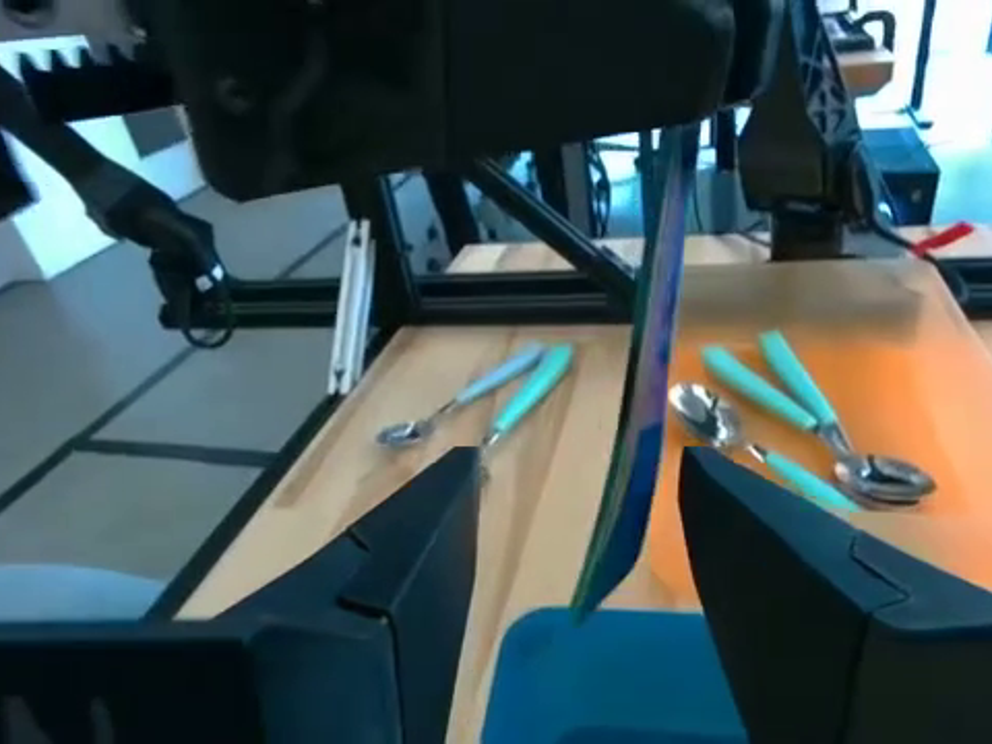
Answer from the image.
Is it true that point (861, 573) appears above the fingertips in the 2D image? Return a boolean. false
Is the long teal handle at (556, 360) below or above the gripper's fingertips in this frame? above
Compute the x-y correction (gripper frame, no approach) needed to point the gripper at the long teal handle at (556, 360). right: 0.3 inches / down: 4.6 inches
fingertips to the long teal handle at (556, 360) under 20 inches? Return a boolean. true
